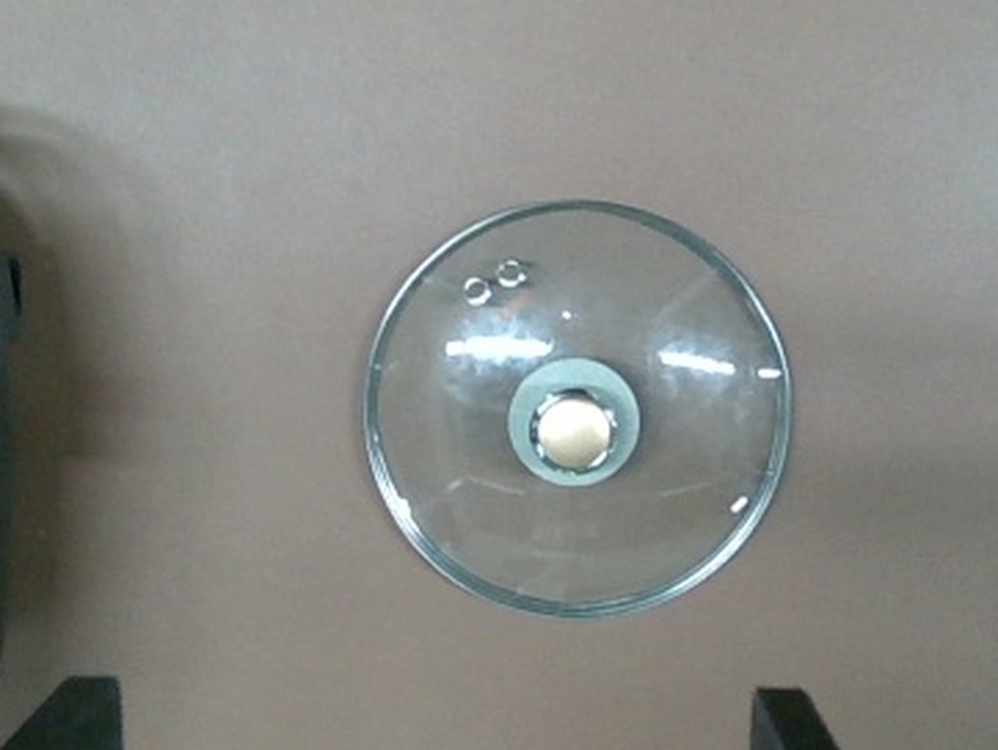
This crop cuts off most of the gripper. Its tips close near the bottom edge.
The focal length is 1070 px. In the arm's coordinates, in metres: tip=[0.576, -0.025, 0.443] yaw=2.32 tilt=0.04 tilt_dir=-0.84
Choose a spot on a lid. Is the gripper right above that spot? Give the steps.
Lid: at (580, 373)
Spot straight below the gripper: (521, 391)
Gap right in the picture ≈ 0.031 m
Gap up in the picture ≈ 0.010 m
Picture right, in the arm's axes = (cos(yaw), sin(yaw)) = (cos(2.32), sin(2.32)) = (-0.681, 0.732)
Picture up, in the arm's axes = (-sin(yaw), cos(yaw)) = (-0.732, -0.681)
Move = gap right × picture right + gap up × picture up = 0.031 × (-0.681, 0.732) + 0.010 × (-0.732, -0.681) = (-0.028, 0.016) m
New position = tip + move = (0.576, -0.025) + (-0.028, 0.016) = (0.548, -0.009) m
Distance to move = √((-0.028)² + 0.016²) = 0.032 m
Lined up (within 0.02 m)? 0.032 ≥ 0.02, so no
